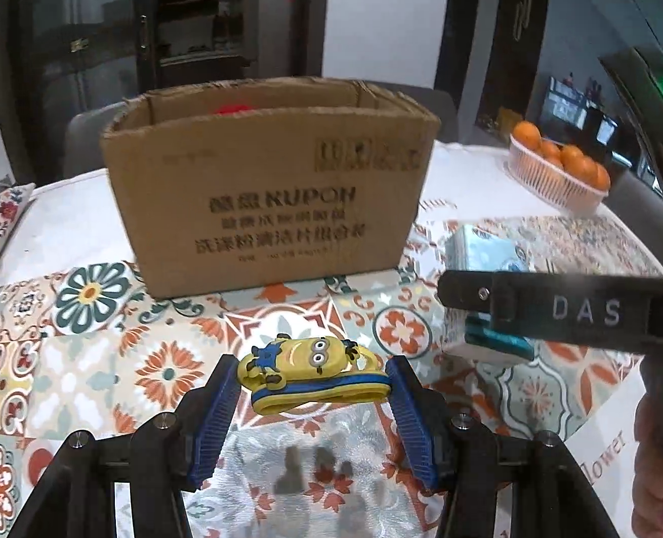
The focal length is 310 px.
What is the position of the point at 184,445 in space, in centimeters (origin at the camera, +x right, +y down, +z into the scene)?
(-3.6, 4.3, 6.1)

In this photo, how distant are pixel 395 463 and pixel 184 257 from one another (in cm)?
20.6

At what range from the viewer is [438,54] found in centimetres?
120.1

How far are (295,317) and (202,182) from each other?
12.6cm

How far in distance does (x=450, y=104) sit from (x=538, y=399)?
726 millimetres

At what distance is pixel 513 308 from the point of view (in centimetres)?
7.7

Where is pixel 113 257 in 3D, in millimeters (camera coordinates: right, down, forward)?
(-232, -15, 273)

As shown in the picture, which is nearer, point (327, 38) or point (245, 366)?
point (245, 366)

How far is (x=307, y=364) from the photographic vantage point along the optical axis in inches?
3.76

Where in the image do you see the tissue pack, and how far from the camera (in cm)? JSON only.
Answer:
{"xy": [483, 253], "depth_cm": 15.4}

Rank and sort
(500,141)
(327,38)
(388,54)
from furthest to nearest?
(500,141)
(388,54)
(327,38)

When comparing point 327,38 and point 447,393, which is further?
point 327,38

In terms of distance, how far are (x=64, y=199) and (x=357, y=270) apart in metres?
0.475

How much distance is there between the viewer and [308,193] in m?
0.210

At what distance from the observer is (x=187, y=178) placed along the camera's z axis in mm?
174

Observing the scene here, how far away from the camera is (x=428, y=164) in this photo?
8.73 inches

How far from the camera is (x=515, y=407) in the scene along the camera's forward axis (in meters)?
0.197

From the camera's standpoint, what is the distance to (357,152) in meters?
0.198

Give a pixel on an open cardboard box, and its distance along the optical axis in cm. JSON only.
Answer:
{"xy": [265, 181], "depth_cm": 19.4}
